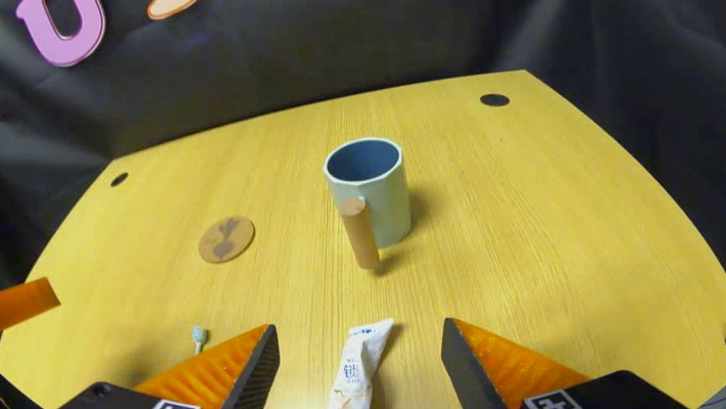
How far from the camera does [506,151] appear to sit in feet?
1.365

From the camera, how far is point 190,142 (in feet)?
2.144

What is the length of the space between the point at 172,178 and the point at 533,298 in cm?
60.6

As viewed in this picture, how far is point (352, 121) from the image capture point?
0.571 metres

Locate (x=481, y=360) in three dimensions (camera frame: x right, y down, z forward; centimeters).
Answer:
(4.5, 6.7, 10.5)

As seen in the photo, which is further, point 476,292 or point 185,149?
point 185,149

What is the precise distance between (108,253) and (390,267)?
0.445 meters

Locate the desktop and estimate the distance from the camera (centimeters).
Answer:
[570,243], 28.4 centimeters

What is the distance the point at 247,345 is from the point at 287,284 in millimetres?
208

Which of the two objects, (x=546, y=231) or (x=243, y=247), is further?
(x=243, y=247)

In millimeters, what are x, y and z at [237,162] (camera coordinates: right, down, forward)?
(-219, -83, 540)

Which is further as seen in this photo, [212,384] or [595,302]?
[595,302]

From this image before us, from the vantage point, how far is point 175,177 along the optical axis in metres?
0.544

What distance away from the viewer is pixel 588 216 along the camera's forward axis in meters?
0.303

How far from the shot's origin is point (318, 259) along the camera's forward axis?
34.3 centimetres

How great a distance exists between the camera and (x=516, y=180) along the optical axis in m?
0.371

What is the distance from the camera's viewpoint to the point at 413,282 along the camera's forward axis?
0.299 metres

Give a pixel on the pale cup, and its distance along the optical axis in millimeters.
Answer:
(369,188), 284 millimeters

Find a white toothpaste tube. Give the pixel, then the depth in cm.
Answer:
[349, 393], 20.8 cm

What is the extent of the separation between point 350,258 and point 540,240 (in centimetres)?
19.8
